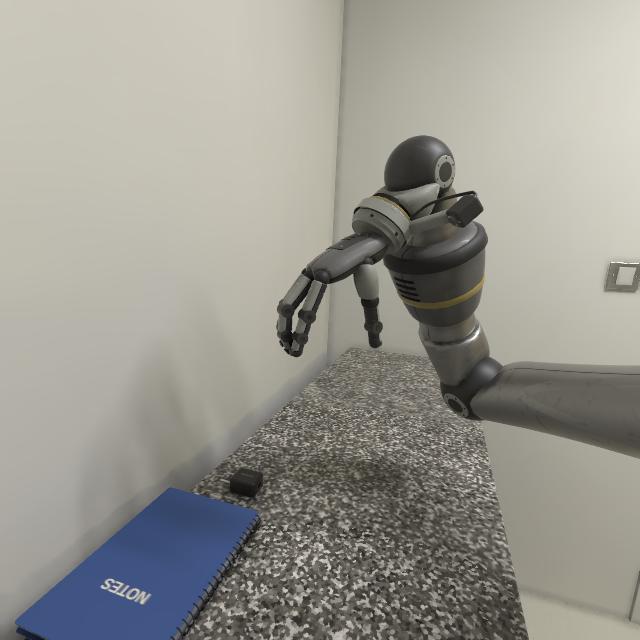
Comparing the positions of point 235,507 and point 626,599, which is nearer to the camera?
point 235,507

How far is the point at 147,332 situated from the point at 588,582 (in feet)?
5.839

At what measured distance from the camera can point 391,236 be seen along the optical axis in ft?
1.144

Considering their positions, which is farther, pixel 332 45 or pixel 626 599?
pixel 626 599

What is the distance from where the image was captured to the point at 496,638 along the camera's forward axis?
346mm

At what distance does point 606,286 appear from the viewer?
45.51 inches

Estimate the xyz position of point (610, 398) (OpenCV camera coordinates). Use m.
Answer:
(0.261, 0.070, 0.318)

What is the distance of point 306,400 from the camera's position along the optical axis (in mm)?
892

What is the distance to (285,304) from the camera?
0.332m

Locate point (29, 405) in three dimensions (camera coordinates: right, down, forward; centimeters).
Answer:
(-30.4, 8.9, 37.0)

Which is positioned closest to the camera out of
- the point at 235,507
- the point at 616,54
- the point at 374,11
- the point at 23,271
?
the point at 23,271

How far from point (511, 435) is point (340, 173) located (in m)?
1.183

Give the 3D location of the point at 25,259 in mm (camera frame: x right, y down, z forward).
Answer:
(-294, -60, 353)

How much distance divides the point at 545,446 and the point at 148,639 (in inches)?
54.87

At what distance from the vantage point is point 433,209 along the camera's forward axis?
1.223 feet

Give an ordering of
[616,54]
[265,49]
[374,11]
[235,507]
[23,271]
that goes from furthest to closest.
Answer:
[374,11], [616,54], [265,49], [235,507], [23,271]

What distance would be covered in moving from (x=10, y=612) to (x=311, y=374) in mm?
991

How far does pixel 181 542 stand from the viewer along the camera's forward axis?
0.429 metres

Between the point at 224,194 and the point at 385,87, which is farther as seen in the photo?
the point at 385,87

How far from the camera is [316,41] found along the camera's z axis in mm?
1045

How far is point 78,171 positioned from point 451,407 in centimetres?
55.5

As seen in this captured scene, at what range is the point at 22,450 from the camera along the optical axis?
368 mm

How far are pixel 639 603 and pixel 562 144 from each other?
5.350ft
